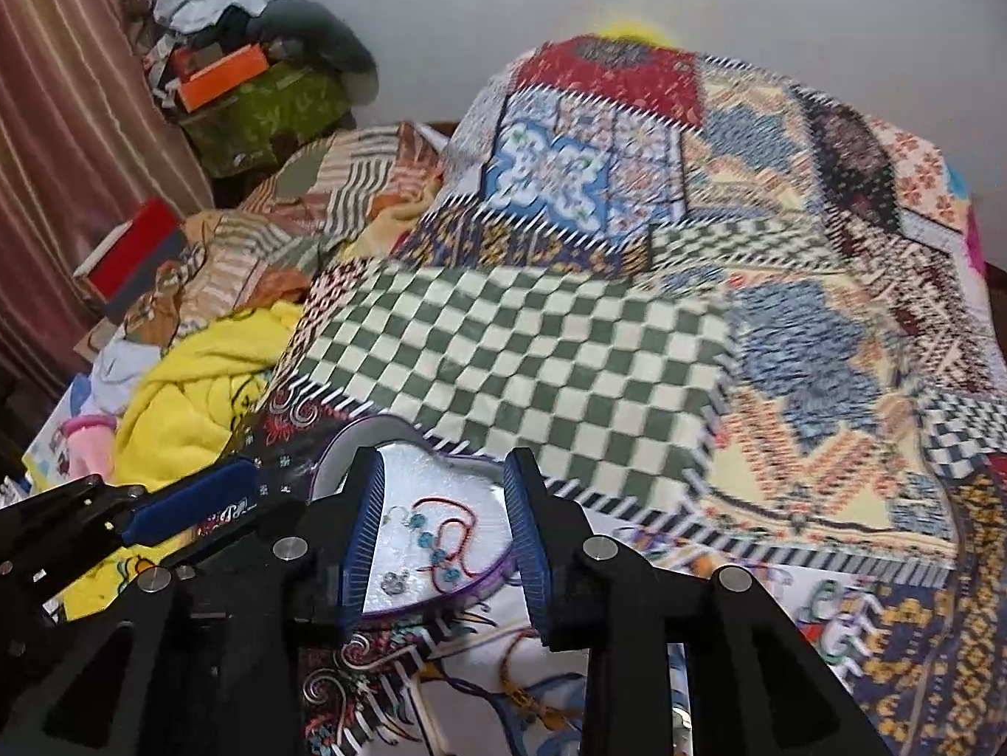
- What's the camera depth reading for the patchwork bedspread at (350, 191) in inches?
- 32.5 inches.
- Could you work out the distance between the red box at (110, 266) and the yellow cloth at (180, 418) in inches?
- 29.4 inches.
